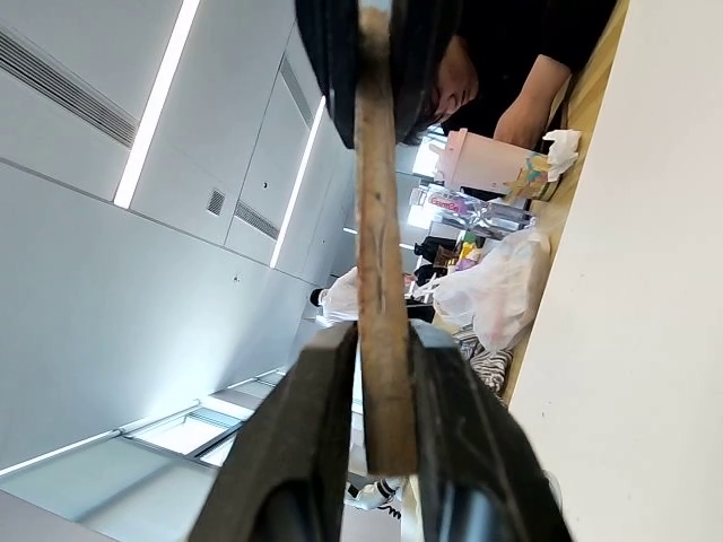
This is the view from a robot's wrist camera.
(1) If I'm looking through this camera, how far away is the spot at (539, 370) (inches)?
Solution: About 14 inches
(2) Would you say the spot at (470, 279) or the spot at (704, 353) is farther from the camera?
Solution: The spot at (470, 279)
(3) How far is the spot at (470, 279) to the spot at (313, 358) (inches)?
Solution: About 19 inches
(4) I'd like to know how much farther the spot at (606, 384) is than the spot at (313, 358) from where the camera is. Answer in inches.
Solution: About 7 inches
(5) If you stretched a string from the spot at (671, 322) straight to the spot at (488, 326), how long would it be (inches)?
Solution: About 12 inches
